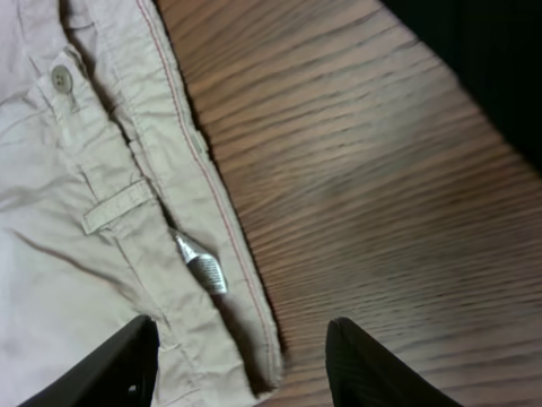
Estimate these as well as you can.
<question>How far would the fingers have to move in a straight line to touch the black garment seen at (x=521, y=49)? Report lengths in mm. A rough figure will do. Digits only.</question>
<answer>145</answer>
